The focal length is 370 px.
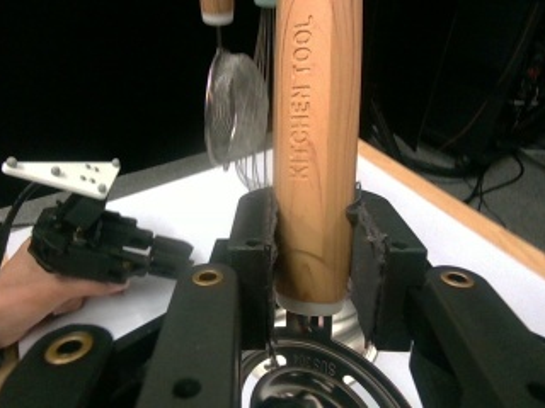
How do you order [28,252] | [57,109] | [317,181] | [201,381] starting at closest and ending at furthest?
[201,381] < [317,181] < [28,252] < [57,109]

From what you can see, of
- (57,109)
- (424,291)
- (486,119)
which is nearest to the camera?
(424,291)

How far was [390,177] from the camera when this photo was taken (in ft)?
1.81

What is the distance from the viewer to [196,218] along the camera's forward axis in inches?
19.06

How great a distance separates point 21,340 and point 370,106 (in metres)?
1.50

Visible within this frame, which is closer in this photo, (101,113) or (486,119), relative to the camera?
(101,113)

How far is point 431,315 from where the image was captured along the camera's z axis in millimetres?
65

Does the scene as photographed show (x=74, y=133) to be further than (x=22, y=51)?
Yes

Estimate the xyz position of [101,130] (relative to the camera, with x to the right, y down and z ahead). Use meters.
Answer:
(-0.578, -0.250, 1.248)

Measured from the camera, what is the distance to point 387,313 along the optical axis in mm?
76

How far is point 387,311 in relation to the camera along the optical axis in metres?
0.08

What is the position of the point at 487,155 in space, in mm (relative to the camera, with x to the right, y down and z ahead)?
(932, -210, 1591)

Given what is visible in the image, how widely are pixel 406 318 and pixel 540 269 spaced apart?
47.2 cm

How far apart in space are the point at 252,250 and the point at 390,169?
22.01 inches

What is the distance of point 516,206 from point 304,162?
5.579ft

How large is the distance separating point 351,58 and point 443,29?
1365 mm

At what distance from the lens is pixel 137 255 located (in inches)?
12.94

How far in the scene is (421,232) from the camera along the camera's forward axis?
462 mm

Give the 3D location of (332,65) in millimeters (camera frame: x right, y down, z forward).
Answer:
(15, -34, 90)

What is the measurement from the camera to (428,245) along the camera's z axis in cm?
44.5

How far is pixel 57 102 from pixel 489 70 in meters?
1.50

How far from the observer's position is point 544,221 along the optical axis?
141.3 centimetres

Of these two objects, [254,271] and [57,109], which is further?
[57,109]
